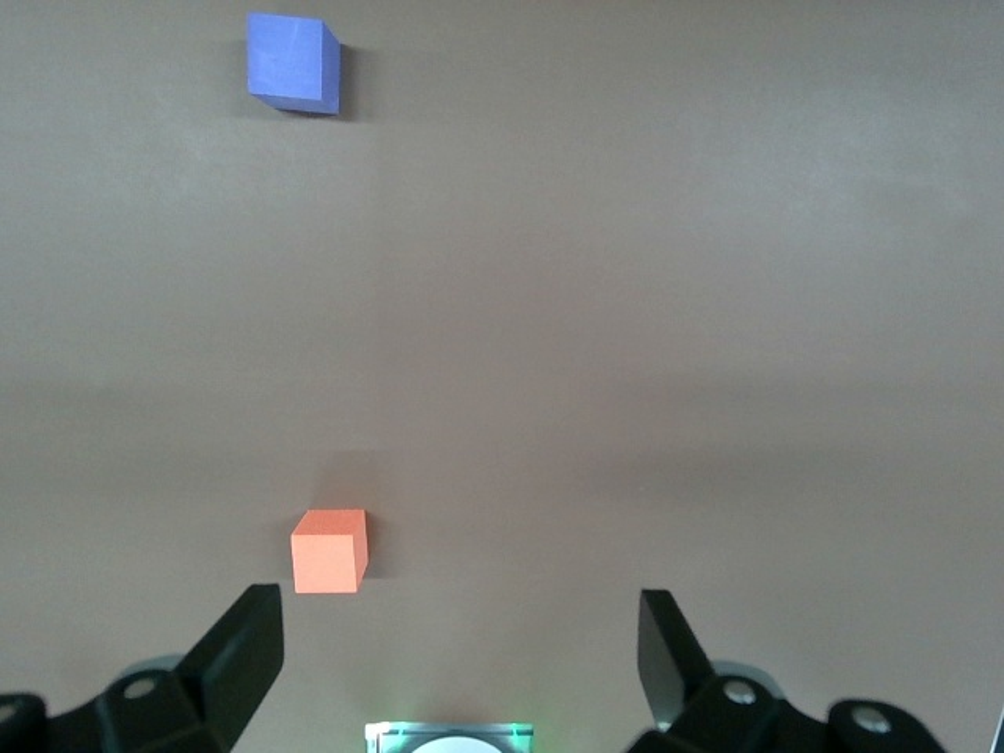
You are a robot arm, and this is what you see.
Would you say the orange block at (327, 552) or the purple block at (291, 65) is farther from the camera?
the orange block
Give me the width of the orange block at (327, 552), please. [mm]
~74 mm
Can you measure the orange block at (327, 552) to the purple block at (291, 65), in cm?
~43.4 cm
